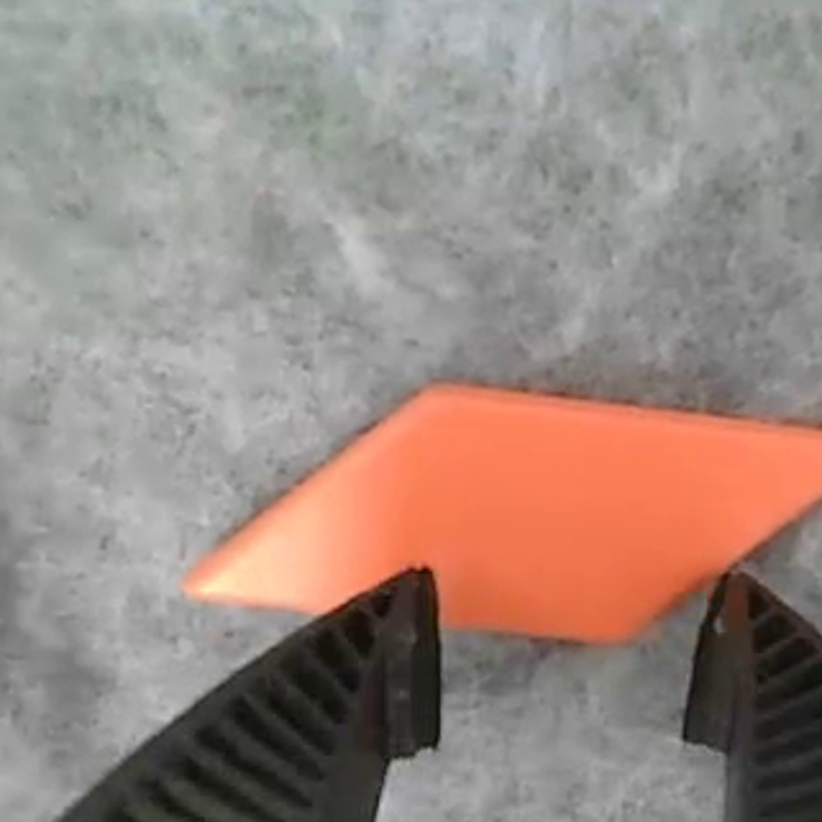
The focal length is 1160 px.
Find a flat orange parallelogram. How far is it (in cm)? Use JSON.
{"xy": [544, 508], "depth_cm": 12.5}
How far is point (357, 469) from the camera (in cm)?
12.4
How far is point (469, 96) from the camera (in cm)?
12.4
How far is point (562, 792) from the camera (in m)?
0.137
